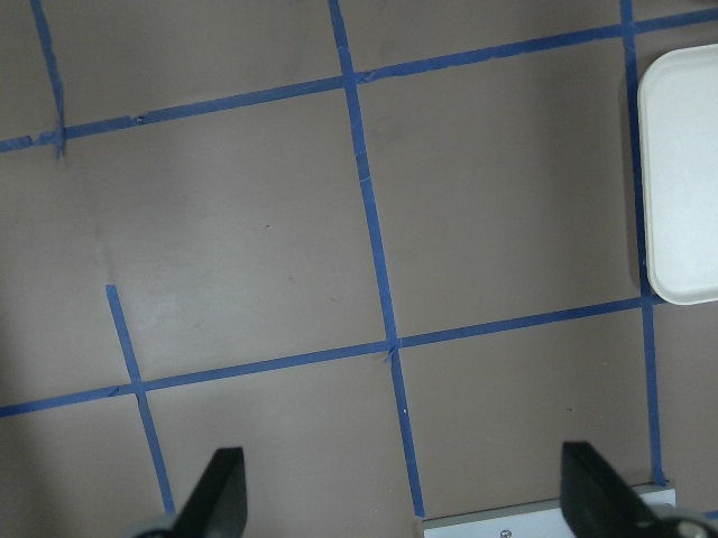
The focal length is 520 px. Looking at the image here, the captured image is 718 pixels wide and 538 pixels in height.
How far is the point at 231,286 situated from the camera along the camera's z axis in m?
0.480

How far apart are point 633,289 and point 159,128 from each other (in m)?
0.450

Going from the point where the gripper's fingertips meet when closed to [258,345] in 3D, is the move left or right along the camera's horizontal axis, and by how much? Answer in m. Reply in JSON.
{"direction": "left", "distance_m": 0.109}

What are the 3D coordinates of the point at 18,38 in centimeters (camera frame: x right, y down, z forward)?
(-28.8, -19.4, 43.4)

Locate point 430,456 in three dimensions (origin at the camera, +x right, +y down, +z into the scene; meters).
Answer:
(0.068, 0.186, 0.517)

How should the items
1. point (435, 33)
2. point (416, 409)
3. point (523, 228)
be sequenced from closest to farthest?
1. point (435, 33)
2. point (523, 228)
3. point (416, 409)

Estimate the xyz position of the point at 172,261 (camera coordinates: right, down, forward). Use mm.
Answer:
(-172, -7, 474)

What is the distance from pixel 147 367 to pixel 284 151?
241 millimetres

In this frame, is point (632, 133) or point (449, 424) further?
point (449, 424)

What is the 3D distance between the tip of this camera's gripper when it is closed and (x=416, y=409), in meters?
0.357

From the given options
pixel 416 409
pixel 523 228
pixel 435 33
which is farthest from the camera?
pixel 416 409

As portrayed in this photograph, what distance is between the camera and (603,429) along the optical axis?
511 millimetres

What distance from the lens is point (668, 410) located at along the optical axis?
508 mm

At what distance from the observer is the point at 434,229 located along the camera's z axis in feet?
1.543

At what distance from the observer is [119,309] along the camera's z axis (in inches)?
19.01

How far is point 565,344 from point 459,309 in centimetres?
10.8

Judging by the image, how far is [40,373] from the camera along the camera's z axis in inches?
19.52

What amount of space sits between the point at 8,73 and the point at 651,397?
0.653 metres

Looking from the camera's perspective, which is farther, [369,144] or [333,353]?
[333,353]

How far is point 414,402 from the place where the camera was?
0.505 meters

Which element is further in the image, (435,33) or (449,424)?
(449,424)

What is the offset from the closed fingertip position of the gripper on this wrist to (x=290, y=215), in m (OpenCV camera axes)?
(-0.076, -0.105, 0.307)

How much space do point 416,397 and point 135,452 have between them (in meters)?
0.282

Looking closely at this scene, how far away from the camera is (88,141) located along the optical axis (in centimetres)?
45.2

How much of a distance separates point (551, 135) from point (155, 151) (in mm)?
345

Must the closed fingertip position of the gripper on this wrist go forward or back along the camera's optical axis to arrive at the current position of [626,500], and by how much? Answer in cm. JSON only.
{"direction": "back", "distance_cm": 4.7}

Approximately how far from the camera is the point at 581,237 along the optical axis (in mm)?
473
